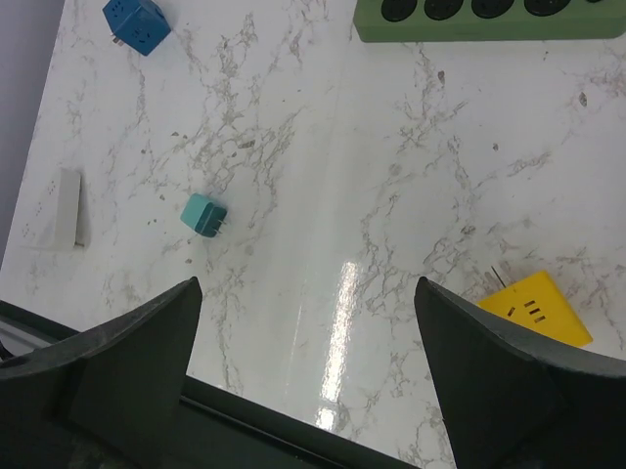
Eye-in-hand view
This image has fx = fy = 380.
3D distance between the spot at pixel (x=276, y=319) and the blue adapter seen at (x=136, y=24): 46 centimeters
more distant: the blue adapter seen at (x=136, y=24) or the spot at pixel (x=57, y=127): The spot at pixel (x=57, y=127)
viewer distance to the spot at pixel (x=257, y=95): 49 centimeters
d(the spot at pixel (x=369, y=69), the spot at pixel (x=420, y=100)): 7 centimeters
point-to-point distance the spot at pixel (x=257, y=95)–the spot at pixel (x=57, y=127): 41 centimeters
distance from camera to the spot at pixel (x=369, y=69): 43 centimeters
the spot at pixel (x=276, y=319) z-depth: 43 centimeters
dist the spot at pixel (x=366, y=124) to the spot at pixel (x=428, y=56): 9 centimeters
